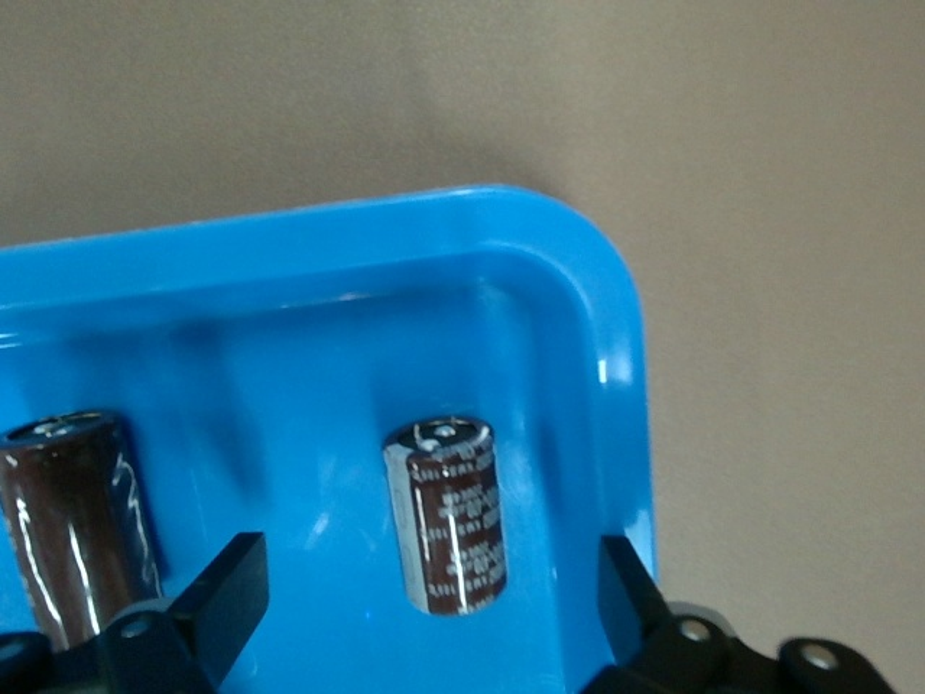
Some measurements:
end-effector offset to the blue tray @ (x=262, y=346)	Left: 4.8 cm, up: 6.4 cm and forward: 0.1 cm.
fingertips → the dark brown cylindrical electrolytic capacitor @ (x=438, y=459)	4.6 cm.
